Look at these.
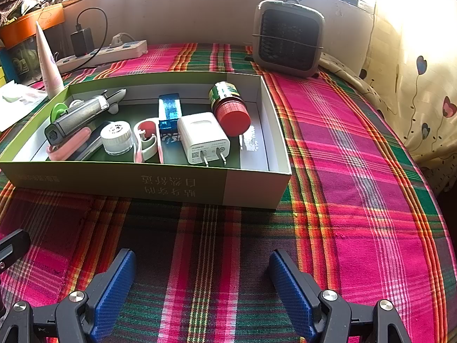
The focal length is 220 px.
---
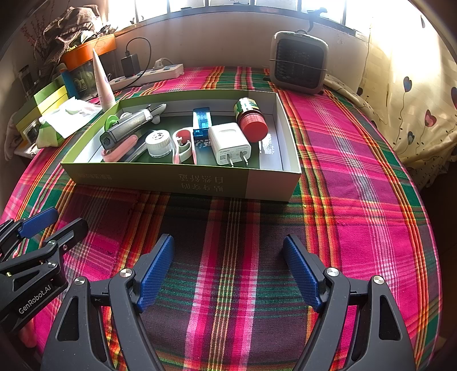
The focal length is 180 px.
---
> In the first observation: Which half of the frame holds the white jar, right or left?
Left
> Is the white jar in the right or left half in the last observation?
Left
